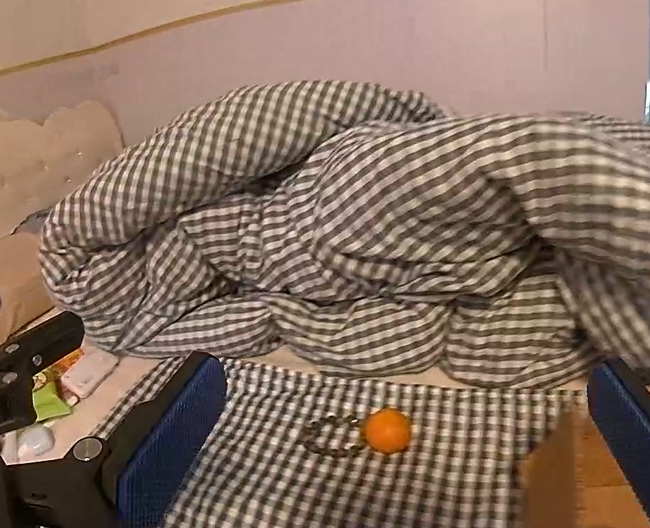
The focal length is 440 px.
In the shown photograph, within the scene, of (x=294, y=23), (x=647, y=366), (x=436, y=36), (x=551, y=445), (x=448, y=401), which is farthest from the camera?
(x=294, y=23)

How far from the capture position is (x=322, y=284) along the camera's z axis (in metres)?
0.59

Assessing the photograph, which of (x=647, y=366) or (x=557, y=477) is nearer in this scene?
(x=557, y=477)

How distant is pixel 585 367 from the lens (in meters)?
0.47

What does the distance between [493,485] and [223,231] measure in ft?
1.61

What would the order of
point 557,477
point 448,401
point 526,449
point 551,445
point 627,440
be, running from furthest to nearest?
point 448,401, point 526,449, point 551,445, point 557,477, point 627,440

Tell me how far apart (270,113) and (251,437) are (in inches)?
16.94

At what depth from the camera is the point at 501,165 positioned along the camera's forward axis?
1.271 feet

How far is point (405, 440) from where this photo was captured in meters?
0.47

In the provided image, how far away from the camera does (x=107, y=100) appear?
1.62 meters

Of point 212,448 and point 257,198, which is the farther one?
point 257,198

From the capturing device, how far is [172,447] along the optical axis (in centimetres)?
9.0

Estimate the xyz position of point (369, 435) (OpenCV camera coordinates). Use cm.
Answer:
(4.6, 19.9, 48.0)

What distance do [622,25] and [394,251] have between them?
3.564 feet

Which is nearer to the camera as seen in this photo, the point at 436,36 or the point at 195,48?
the point at 436,36

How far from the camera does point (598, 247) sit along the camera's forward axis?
354mm

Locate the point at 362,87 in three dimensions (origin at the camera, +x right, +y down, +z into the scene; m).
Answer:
(0.048, -0.259, 0.606)

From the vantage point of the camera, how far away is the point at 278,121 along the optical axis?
0.58m

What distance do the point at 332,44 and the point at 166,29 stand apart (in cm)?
66.7

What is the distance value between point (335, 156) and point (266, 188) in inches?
6.51

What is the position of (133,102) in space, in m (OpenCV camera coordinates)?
(-0.809, -0.627, 1.578)

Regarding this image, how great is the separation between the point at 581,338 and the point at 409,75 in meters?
1.00

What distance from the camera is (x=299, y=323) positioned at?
0.61m
